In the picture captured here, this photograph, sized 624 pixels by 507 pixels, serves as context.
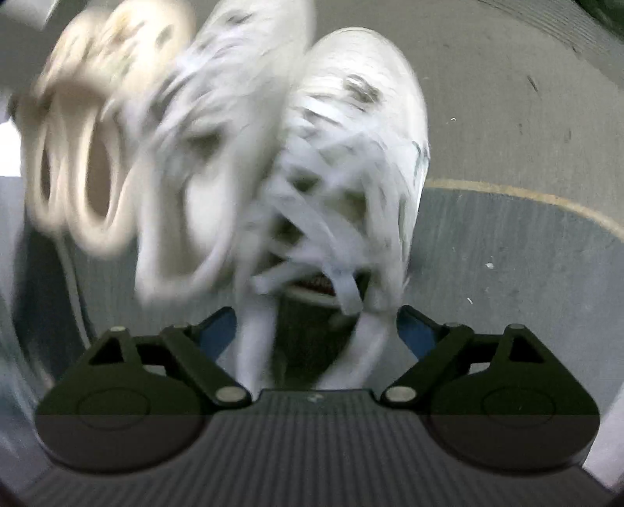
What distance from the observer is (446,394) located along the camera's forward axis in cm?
5.3

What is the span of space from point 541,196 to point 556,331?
159mm

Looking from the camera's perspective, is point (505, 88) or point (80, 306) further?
point (80, 306)

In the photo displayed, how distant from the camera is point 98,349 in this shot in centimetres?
6.5

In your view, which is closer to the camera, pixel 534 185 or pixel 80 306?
pixel 534 185

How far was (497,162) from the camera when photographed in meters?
0.23

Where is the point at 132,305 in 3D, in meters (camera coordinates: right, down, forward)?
(-0.215, 0.072, 0.287)

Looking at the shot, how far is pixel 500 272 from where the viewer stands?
24.3cm

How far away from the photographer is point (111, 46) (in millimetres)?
203

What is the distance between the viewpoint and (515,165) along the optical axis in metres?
0.23

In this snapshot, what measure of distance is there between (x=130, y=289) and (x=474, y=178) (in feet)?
1.25

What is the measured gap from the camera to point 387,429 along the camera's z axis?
1.87 inches

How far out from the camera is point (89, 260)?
11.45 inches

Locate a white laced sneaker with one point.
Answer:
(351, 156)

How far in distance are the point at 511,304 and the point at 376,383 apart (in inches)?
6.28

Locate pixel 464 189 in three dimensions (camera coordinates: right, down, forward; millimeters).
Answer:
(135, -50, 239)

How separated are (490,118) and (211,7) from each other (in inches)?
12.97

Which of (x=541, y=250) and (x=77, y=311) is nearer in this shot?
(x=541, y=250)
